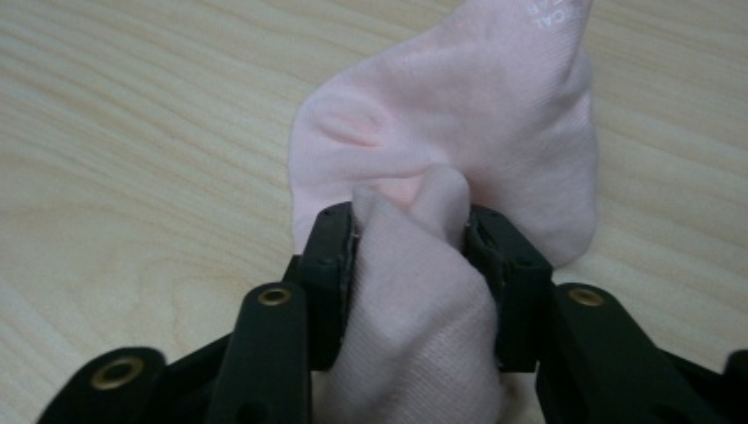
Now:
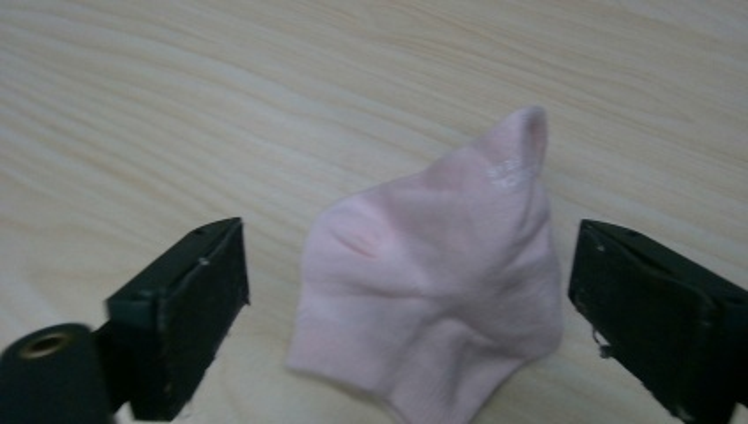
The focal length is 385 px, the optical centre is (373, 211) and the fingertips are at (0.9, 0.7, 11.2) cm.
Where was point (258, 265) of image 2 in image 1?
[223, 200]
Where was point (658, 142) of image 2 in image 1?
[708, 59]
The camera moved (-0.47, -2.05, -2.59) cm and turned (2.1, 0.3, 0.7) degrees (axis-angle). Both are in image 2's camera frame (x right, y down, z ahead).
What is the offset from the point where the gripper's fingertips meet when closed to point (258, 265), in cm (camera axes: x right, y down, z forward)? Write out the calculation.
In image 1: (223, 200)
Lens distortion: small
Corrected for the turn = (223, 200) rotated by (-2.1, -0.3, -0.7) degrees = (221, 216)
Shift in y = 216 - 265 = -49 px
Pixels from centre = 216 - 211 = 5 px
Depth = (focal length * move down - pixels from centre * move ahead) / shift = (385 * (-2.05) - 5 * (-2.59)) / (-49) = (-789.25 - (-12.95)) / (-49) = -776.3 / (-49) = 15.8 cm
Right of the camera = (x - centre x) * depth / focal length = (258 - 373) * 15.8 / 385 = -4.7 cm
Down from the camera = (y - centre y) * depth / focal length = (265 - 211) * 15.8 / 385 = 2.2 cm
From the fingertips = (right, down, depth) - fingertips = (-4.7, 2.2, 15.8) - (0.9, 0.7, 11.2) = (-5.6, 1.5, 4.6) cm
Between the fingers? no
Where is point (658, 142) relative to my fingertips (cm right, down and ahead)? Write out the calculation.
In image 1: (708, 59)
Lens distortion: small
Corrected for the turn = (708, 59) rotated by (-2.1, -0.3, -0.7) degrees = (698, 72)
Shift in y = 72 - 142 = -70 px
Pixels from centre = 72 - 211 = -139 px
Depth = (focal length * move down - pixels from centre * move ahead) / shift = (385 * (-2.05) - (-139) * (-2.59)) / (-70) = (-789.25 - 360.01) / (-70) = -1149.26 / (-70) = 16.4 cm
Right of the camera ~ 12.3 cm
Down from the camera ~ -3.0 cm
From the fingertips = (right, down, depth) - fingertips = (12.3, -3.0, 16.4) - (0.9, 0.7, 11.2) = (11.4, -3.7, 5.2) cm
Between the fingers? no
